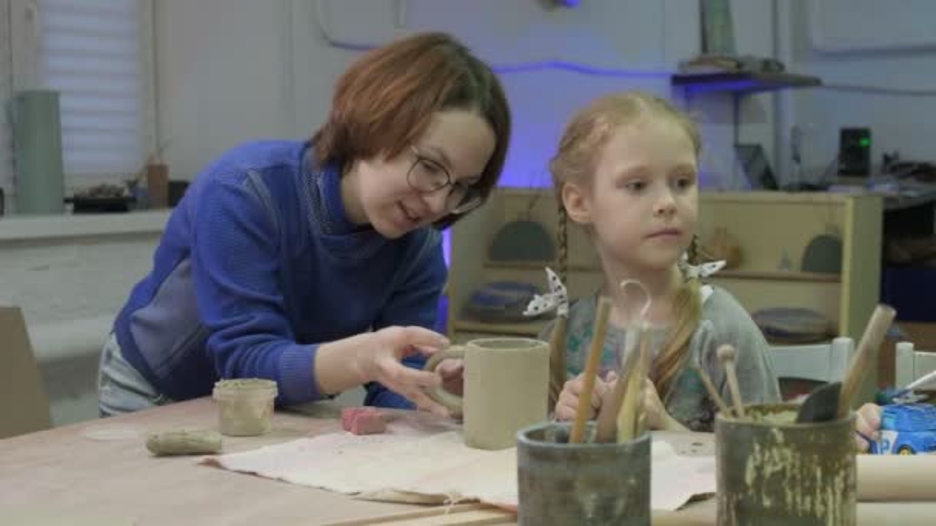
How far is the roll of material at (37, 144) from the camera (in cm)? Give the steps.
Edge pixels: (34, 89), (40, 214)
Physical size across the line of sight ≈ 31.5 cm
Size in pixels = sqrt((40 - 34)^2 + (214 - 89)^2) = 125 px
Focal length ≈ 1110 px
Depth = focal length * physical size / size in pixels = 1110 * 31.5 / 125 = 279.7 cm
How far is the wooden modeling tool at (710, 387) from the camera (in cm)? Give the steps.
Edge pixels: (695, 365), (727, 415)
Physical size across the line of sight ≈ 4.2 cm
Size in pixels = sqrt((727 - 695)^2 + (415 - 365)^2) = 59 px
Depth = focal length * physical size / size in pixels = 1110 * 4.2 / 59 = 79.0 cm
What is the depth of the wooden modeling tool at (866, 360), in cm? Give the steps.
Edge pixels: (888, 305), (838, 418)
Physical size across the line of sight ≈ 7.9 cm
Size in pixels = sqrt((888 - 838)^2 + (418 - 305)^2) = 124 px
Depth = focal length * physical size / size in pixels = 1110 * 7.9 / 124 = 70.7 cm
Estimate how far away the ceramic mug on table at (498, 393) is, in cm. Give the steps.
Edge pixels: (433, 395), (548, 395)
Physical size across the line of sight ≈ 12.8 cm
Size in pixels = 548 - 433 = 115 px
Depth = focal length * physical size / size in pixels = 1110 * 12.8 / 115 = 123.5 cm
